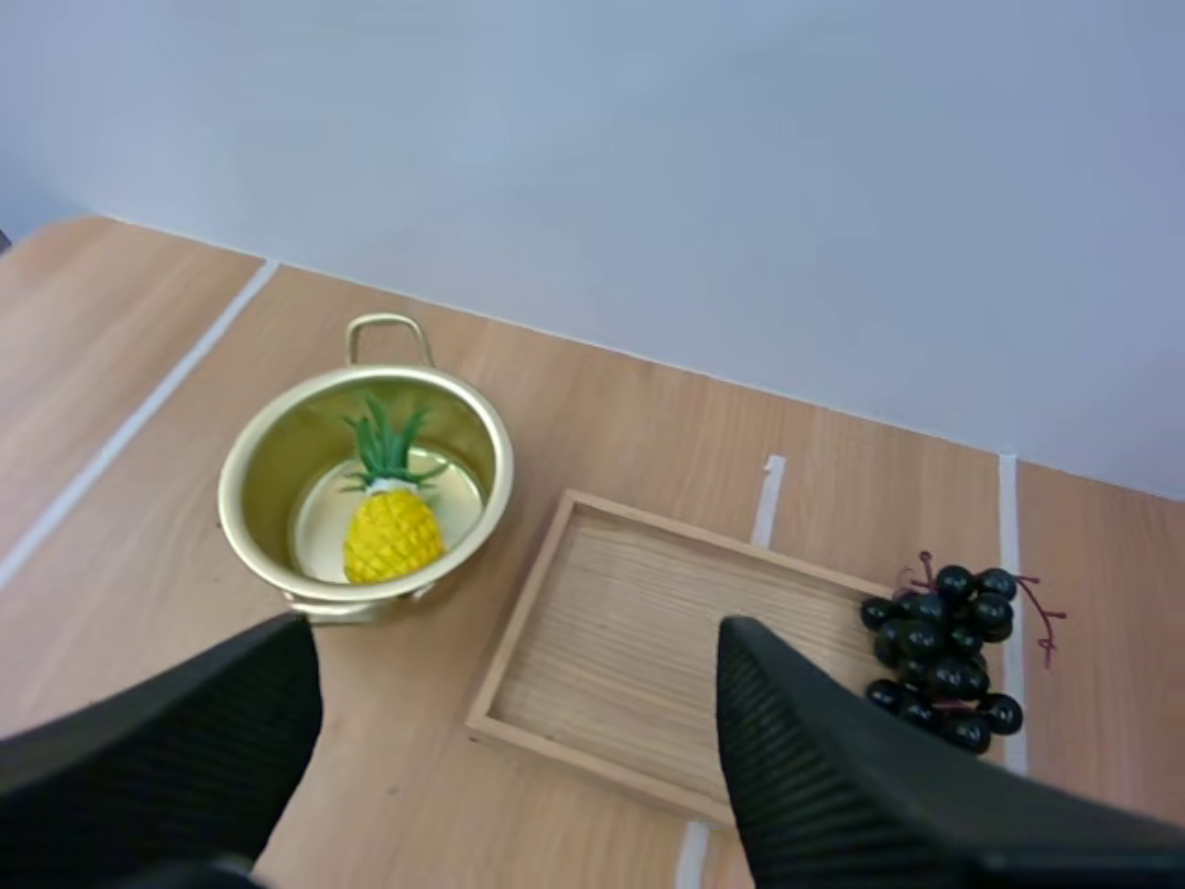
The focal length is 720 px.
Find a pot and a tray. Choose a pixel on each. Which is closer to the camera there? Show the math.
Pot: pixel (286, 510), depth ≈ 45.0 cm
Tray: pixel (598, 686), depth ≈ 40.8 cm
Depths: 40.8 < 45.0
Answer: tray
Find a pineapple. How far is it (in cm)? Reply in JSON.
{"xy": [393, 538], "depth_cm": 40.5}
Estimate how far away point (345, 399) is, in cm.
45.5
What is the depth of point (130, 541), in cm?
45.6
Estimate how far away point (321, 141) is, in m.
0.494
